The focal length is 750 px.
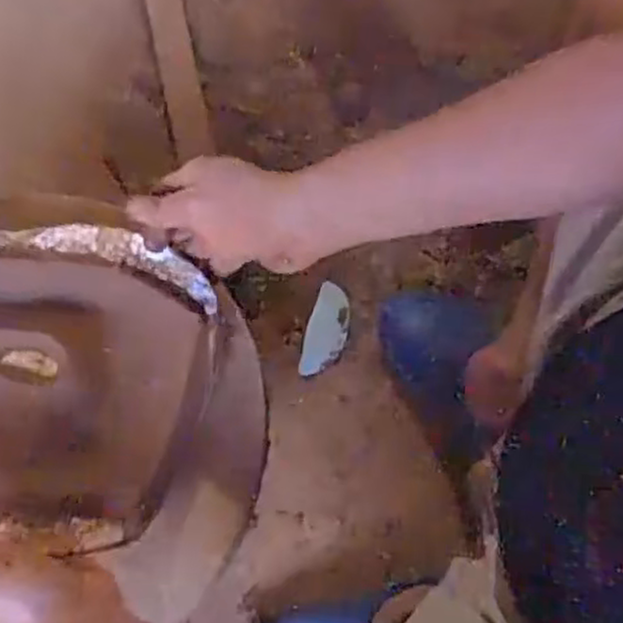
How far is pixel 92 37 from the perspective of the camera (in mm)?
1170

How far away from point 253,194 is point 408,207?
0.100 meters

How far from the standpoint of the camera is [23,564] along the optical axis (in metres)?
0.412

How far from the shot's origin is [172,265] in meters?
0.546

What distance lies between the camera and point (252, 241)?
49.5 centimetres

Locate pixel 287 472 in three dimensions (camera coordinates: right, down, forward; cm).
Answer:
(-2.9, 18.6, 84.5)

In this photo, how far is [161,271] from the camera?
54.8cm

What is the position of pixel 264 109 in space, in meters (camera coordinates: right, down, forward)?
(-0.065, -0.271, 1.024)

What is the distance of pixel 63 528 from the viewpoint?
0.468m

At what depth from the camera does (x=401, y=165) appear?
47.5cm

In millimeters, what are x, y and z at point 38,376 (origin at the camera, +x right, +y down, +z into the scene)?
(-196, 48, 529)

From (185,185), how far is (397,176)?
143 millimetres

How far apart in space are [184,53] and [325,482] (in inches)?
24.46

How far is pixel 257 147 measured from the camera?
1.056 m

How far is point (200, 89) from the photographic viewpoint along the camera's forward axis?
106.1 centimetres
